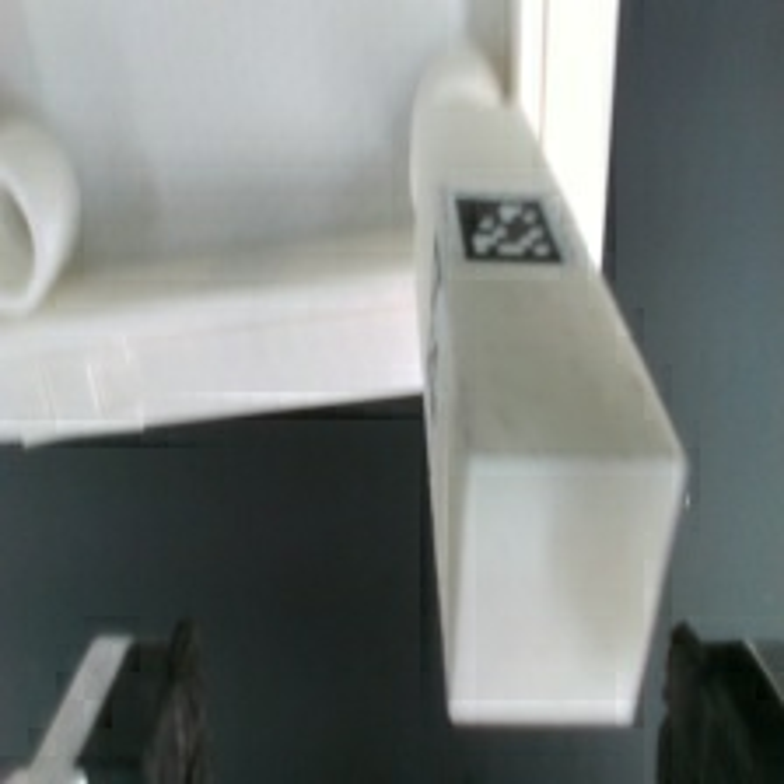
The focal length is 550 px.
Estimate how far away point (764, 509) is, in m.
0.255
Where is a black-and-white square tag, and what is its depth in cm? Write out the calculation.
Location: (495, 229)
Edge pixels: (463, 229), (551, 229)
Apparent size = 551 - 463 = 88 px
Actual size: about 1.9 cm
Depth = focal length * actual size / apparent size = 550 * 1.9 / 88 = 11.9 cm
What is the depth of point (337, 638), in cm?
28.4
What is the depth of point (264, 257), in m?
0.213
